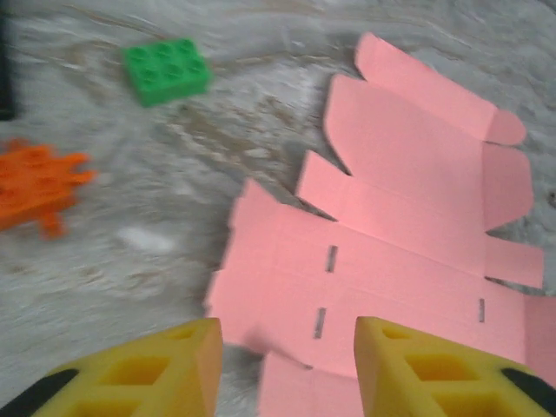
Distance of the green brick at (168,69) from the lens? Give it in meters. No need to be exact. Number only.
0.22

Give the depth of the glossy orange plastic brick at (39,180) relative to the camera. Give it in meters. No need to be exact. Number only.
0.17

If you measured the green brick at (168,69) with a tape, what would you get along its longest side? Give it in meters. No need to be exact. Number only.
0.05

